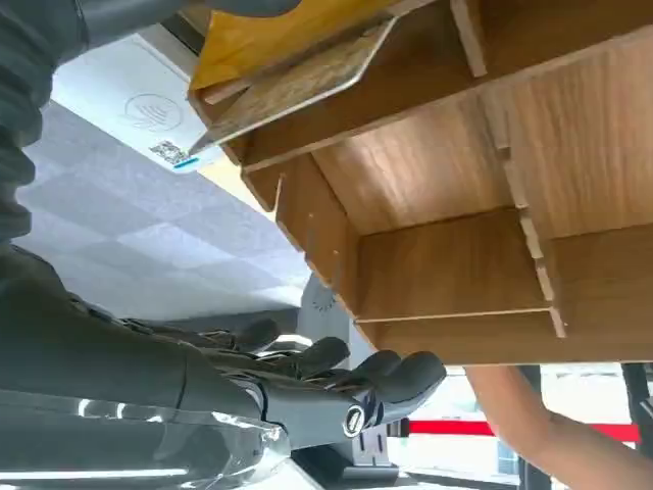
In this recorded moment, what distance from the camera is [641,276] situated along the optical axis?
195 mm

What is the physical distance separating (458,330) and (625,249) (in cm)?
8.7

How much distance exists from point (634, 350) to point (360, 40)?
17.0 cm

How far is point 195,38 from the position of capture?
21.6cm

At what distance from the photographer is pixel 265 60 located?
0.149m

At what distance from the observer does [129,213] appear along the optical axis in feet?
7.469

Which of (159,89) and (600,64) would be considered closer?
(600,64)

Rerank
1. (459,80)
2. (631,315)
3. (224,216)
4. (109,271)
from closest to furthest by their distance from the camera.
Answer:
(459,80) < (631,315) < (224,216) < (109,271)

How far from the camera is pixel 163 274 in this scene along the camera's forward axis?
314.4 cm

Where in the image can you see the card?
(289, 87)

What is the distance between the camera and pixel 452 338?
0.759 ft

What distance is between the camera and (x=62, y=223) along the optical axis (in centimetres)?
245.6

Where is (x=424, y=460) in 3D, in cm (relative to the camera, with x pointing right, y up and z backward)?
(86.7, -190.0, -384.8)

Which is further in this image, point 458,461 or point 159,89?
point 458,461

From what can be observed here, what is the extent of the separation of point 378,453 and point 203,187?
129.6 centimetres

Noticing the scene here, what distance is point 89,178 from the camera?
1.974m

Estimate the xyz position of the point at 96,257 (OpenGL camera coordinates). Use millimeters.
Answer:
(-1543, -86, -2954)

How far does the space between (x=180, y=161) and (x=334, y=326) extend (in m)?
1.135
